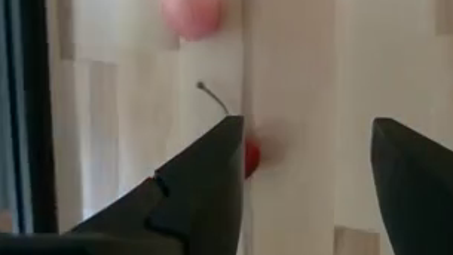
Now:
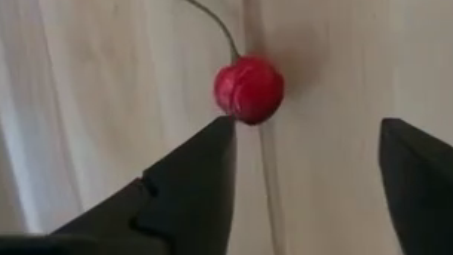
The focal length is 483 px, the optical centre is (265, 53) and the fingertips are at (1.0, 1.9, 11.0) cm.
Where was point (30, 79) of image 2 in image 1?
[102, 125]
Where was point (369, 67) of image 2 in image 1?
[320, 154]
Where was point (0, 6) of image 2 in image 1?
[93, 75]
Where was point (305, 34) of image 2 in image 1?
[280, 126]
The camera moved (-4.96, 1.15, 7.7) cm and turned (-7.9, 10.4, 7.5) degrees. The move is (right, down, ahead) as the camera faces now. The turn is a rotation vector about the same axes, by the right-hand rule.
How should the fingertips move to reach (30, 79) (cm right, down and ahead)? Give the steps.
Match in image 1: (102, 125)
Lens distortion: small
Corrected for the turn = (102, 125) rotated by (7.9, -10.4, -7.5) degrees = (8, 89)
Shift in x = 8 - 30 = -22 px
Pixels from centre = 8 - 265 = -257 px
Depth = (focal length × move right - pixels from centre × move ahead) / shift = (483 × (-4.96) - (-257) × 7.7) / (-22) = (-2395.68 - (-1978.9)) / (-22) = -416.78 / (-22) = 18.9 cm
Right of the camera = (x - centre x) × depth / focal length = (30 - 265) × 18.9 / 483 = -9.2 cm
Down from the camera = (y - centre y) × depth / focal length = (79 - 53) × 18.9 / 483 = 1.0 cm
Offset = (right, down, depth) - fingertips = (-9.2, 1.0, 18.9) - (1.0, 1.9, 11.0) = (-10.2, -0.9, 7.9) cm
If I closed now, would that point be between the fingertips? no
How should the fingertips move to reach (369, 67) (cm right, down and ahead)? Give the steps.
Match in image 1: (320, 154)
Lens distortion: small
Corrected for the turn = (320, 154) rotated by (7.9, -10.4, -7.5) degrees = (240, 84)
Shift in x = 240 - 369 = -129 px
Pixels from centre = 240 - 265 = -25 px
Depth = (focal length × move right - pixels from centre × move ahead) / shift = (483 × (-4.96) - (-25) × 7.7) / (-129) = (-2395.68 - (-192.5)) / (-129) = -2203.18 / (-129) = 17.1 cm
Right of the camera = (x - centre x) × depth / focal length = (369 - 265) × 17.1 / 483 = 3.7 cm
Down from the camera = (y - centre y) × depth / focal length = (67 - 53) × 17.1 / 483 = 0.5 cm
Offset = (right, down, depth) - fingertips = (3.7, 0.5, 17.1) - (1.0, 1.9, 11.0) = (2.7, -1.4, 6.1) cm
If I closed now, would that point be between the fingertips? no
